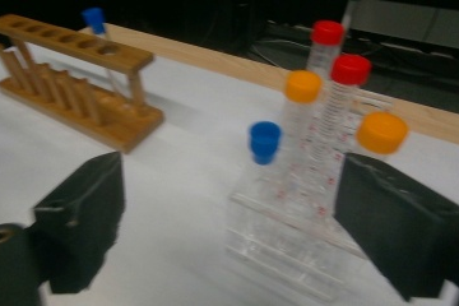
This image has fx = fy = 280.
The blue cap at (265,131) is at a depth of 14 centimeters.
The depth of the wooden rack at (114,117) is 31 centimeters.
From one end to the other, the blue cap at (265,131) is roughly 2 centimeters.
